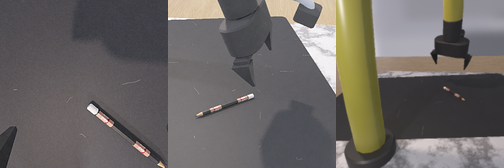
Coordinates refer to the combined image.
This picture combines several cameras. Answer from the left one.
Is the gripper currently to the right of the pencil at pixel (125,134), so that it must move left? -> No.
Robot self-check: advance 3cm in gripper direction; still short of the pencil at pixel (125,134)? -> Yes.
